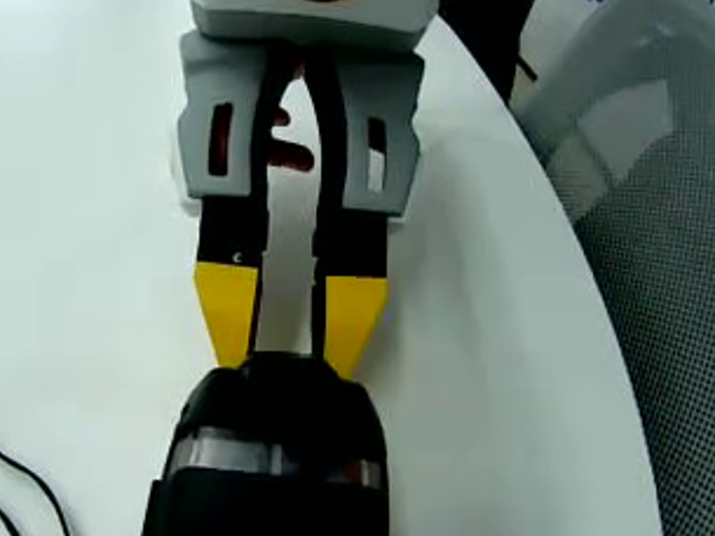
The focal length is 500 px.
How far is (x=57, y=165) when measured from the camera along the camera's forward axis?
263 millimetres

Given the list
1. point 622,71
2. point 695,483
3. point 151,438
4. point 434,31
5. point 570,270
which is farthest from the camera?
point 434,31

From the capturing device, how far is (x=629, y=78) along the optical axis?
36.1 centimetres

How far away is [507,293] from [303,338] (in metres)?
0.110

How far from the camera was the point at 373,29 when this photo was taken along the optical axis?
0.142m

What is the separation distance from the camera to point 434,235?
0.873ft

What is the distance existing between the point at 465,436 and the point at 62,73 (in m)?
0.425

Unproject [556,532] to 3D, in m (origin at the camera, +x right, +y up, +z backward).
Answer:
(0.082, -0.097, -0.162)

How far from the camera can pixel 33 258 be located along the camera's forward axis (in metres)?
0.208

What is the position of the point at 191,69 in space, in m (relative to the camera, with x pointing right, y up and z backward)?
(-0.056, 0.074, -0.163)

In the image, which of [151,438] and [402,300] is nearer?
[151,438]

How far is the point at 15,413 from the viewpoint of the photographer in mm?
152

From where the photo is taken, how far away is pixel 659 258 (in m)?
0.282

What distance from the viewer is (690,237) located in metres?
0.267

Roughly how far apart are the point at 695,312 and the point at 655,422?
0.222ft

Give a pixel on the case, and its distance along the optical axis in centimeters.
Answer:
(266, 518), 7.5 centimeters

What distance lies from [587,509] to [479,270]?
12.9 cm

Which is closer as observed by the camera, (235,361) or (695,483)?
(235,361)
